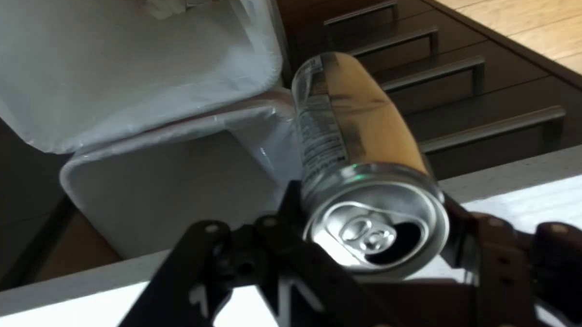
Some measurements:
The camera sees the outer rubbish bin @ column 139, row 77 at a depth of 567mm.
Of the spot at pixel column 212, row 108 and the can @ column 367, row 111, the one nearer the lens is the can @ column 367, row 111.
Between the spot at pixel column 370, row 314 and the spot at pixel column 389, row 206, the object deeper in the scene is the spot at pixel column 389, row 206.
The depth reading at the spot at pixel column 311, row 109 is 183mm.
